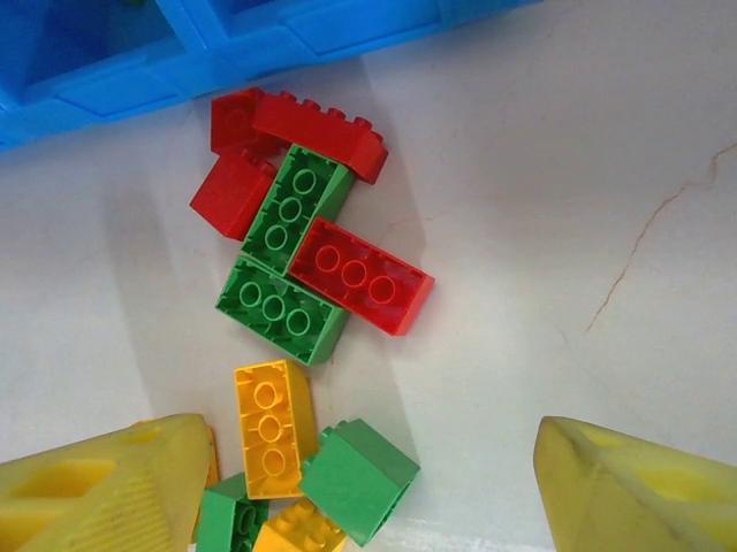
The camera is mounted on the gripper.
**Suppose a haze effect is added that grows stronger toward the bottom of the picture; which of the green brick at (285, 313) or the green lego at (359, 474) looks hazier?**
the green lego

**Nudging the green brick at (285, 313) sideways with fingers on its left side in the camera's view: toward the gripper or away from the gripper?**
toward the gripper

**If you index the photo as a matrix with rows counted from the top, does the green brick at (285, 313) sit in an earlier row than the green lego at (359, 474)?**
yes

